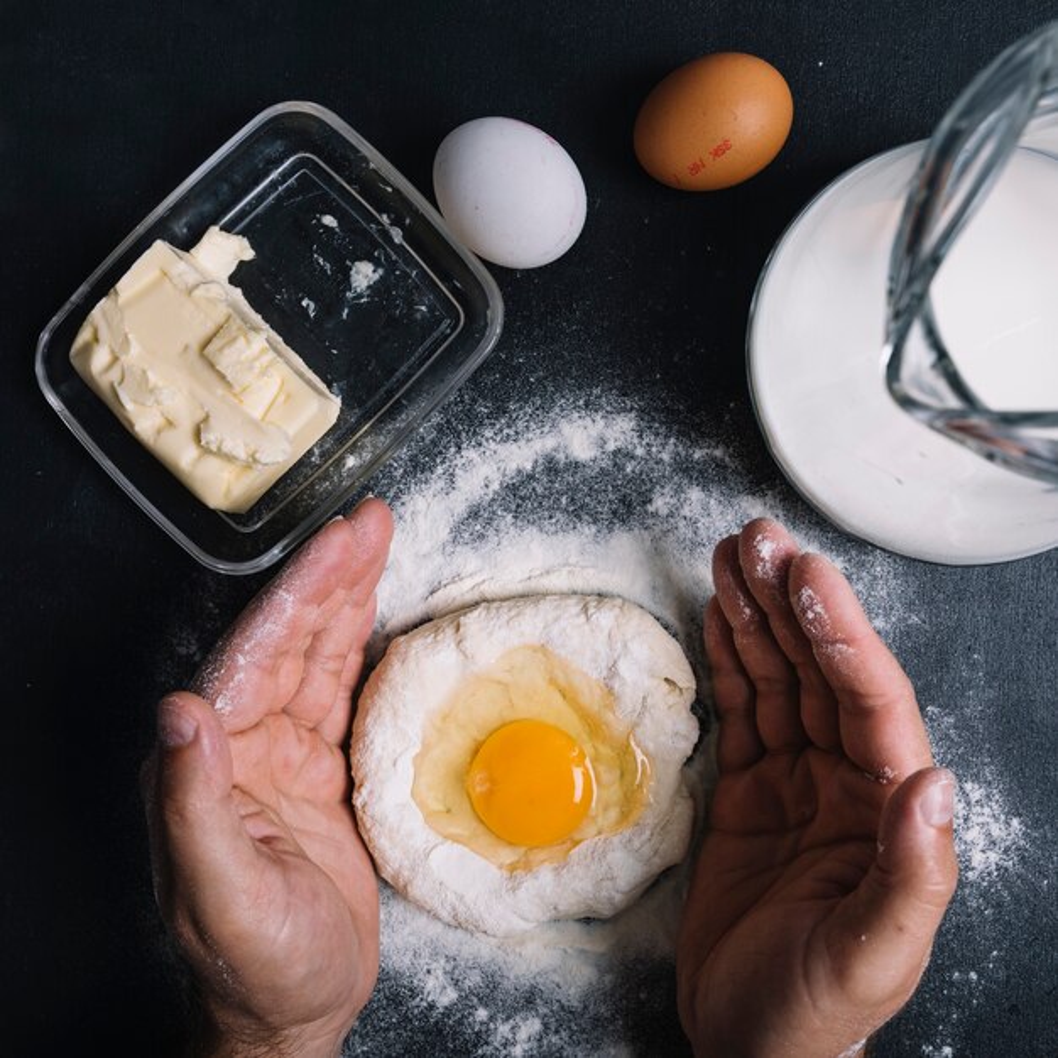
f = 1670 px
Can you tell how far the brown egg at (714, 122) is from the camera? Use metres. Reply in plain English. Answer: The estimated depth of the brown egg at (714, 122) from the camera is 0.566 meters.
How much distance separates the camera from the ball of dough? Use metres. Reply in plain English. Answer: The z-distance from the camera to the ball of dough is 0.593 meters.
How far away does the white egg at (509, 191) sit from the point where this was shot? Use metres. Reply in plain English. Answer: The white egg at (509, 191) is at a depth of 0.568 meters.
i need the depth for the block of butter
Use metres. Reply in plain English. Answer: The z-distance from the camera to the block of butter is 0.583 meters.
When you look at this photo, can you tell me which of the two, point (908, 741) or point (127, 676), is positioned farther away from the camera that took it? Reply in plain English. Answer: Comparing how far point (908, 741) and point (127, 676) are from the camera, the farther is point (127, 676).
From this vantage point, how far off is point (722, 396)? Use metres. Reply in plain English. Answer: The estimated depth of point (722, 396) from the camera is 0.607 meters.
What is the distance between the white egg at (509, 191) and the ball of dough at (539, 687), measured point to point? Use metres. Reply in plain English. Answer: The 3D distance between the white egg at (509, 191) and the ball of dough at (539, 687) comes to 0.173 meters.
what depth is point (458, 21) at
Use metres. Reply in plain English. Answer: Looking through the camera, point (458, 21) is about 0.613 meters away.
